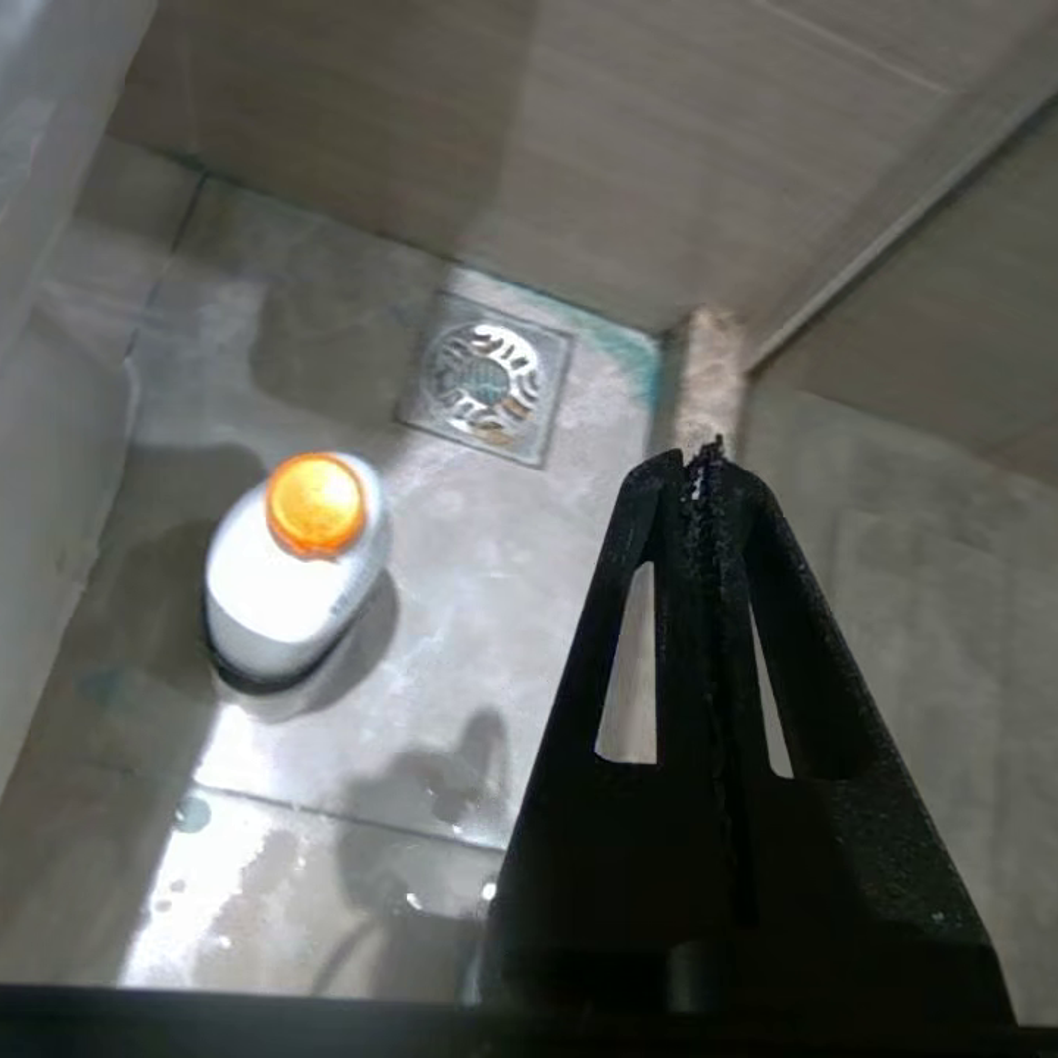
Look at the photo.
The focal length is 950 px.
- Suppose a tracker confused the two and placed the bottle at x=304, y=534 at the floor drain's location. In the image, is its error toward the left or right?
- right
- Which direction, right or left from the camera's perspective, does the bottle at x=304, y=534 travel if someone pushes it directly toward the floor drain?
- right
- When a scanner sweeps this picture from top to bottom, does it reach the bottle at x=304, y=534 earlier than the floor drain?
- no
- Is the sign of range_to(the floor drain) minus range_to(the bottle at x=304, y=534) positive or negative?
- positive
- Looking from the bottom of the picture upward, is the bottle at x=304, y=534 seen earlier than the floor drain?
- yes
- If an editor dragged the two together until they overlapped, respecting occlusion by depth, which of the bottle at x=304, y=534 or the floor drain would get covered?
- the floor drain
